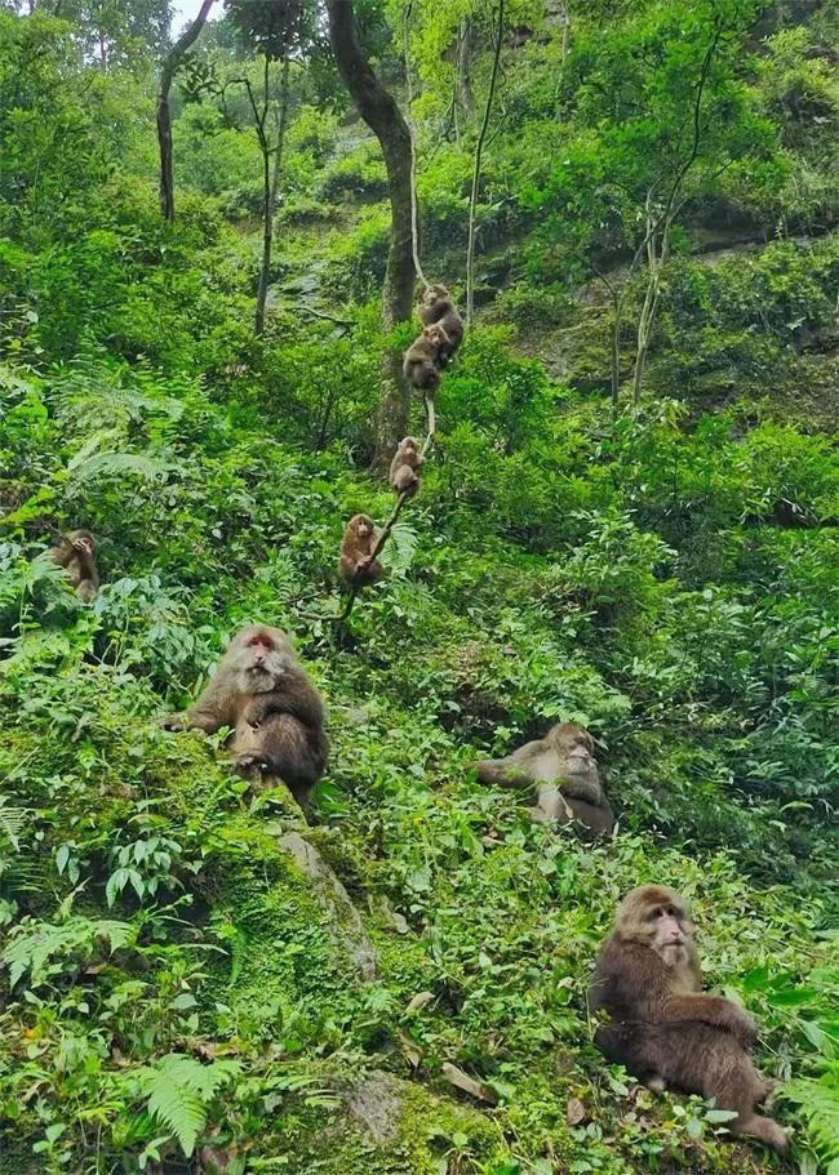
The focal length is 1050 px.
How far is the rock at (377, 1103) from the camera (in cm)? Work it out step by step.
Endpoints: (380, 1070), (380, 1144)
Physical size ≈ 25.2 cm
Size in the image = 1144 - 1070 = 74 px
Distance from the camera = focal length * physical size / size in the image = 1050 * 25.2 / 74 = 357.6 cm
